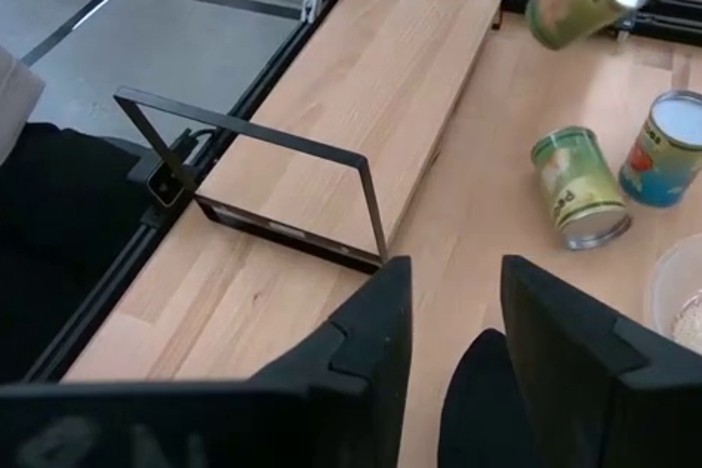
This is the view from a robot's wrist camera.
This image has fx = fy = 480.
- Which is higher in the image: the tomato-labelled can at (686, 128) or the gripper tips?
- The tomato-labelled can at (686, 128).
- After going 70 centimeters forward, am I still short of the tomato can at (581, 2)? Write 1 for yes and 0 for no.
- 0
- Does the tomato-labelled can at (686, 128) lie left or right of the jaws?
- Right.
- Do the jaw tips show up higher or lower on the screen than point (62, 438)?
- Higher.
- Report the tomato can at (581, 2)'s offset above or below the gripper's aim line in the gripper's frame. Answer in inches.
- Up 2.9 inches.
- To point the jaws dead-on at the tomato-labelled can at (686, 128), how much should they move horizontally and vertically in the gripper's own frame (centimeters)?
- Right 22.6 centimeters, then down 3.1 centimeters.
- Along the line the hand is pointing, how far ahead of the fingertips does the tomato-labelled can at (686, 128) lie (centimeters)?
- 31.8 centimeters.
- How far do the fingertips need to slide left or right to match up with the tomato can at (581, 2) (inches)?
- Right 5.6 inches.
